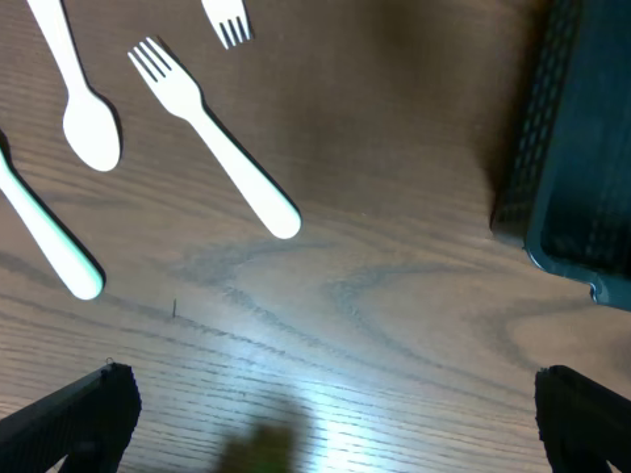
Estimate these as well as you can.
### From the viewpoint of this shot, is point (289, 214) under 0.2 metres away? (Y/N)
N.

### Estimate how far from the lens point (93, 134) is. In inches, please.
11.5 inches or so.

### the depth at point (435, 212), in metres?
The depth is 0.296 metres.

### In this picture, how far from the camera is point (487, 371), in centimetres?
Roughly 29.8 centimetres from the viewpoint.

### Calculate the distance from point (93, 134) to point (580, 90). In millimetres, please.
Around 336 millimetres.

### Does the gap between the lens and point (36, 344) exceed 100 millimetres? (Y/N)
Y.

